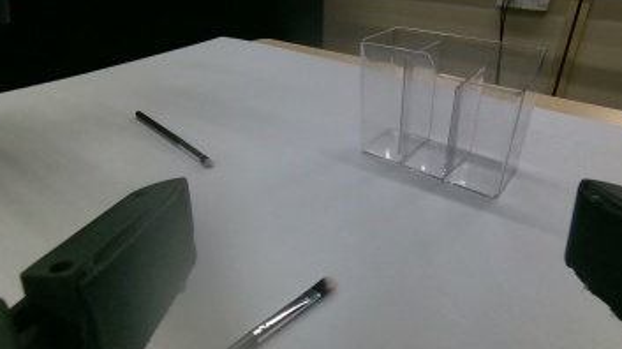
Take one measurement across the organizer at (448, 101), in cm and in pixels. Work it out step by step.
Real size ~ 11.3 cm
Opposite edges: (428, 173), (455, 36)
Size in pixels = sqrt((455 - 428)**2 + (173 - 36)**2) = 140 px
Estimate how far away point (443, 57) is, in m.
0.320
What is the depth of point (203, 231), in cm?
26.2
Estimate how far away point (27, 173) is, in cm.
32.7
